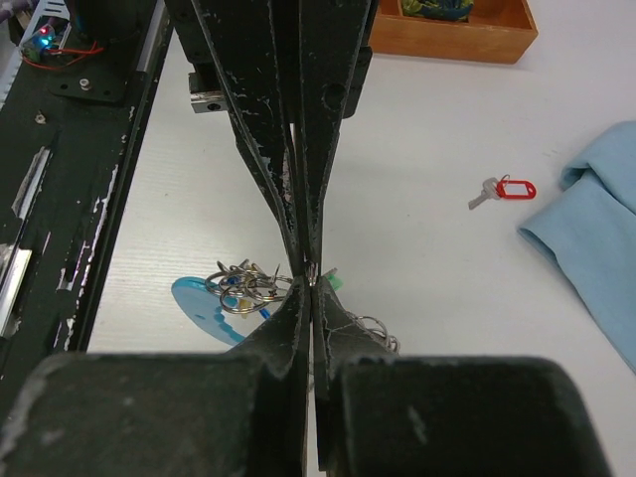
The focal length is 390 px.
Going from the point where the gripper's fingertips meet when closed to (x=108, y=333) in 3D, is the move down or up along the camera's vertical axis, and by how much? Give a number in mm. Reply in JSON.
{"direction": "down", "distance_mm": 57}

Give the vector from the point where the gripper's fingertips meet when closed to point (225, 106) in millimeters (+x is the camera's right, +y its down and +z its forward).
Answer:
(-41, -79, 31)

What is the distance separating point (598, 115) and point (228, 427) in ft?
1.997

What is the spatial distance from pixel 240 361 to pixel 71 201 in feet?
1.221

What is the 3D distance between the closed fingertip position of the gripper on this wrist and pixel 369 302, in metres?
0.207

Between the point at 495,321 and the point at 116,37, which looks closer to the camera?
the point at 495,321

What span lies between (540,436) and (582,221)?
16.53 inches

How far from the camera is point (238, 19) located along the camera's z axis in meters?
0.106

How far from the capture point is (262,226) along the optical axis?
359 millimetres

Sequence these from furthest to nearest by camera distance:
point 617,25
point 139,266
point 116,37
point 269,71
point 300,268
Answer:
point 617,25 > point 116,37 > point 139,266 > point 300,268 > point 269,71

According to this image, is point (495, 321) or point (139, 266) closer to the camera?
point (139, 266)

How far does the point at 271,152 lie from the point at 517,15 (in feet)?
1.667

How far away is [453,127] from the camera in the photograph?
442mm

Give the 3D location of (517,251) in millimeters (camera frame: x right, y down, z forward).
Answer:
(202, 12, 391)

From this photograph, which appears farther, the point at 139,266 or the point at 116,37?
the point at 116,37

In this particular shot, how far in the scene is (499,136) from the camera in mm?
447

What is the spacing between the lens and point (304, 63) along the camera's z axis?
0.119m

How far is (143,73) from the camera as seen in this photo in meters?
0.403

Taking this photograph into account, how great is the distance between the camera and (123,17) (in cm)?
38.4

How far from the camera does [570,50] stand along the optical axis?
0.529 metres

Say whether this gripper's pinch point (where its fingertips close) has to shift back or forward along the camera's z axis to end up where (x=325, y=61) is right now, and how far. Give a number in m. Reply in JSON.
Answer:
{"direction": "back", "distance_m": 0.030}

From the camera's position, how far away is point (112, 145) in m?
0.365

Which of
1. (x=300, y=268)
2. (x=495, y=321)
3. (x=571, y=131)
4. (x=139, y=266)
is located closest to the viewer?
(x=300, y=268)

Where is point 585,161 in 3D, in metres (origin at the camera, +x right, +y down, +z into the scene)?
(0.273, -0.080, 0.391)

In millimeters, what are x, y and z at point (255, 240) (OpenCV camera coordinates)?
(-56, 1, 352)

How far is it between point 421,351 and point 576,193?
0.225 m

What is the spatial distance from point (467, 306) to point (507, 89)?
0.292 metres
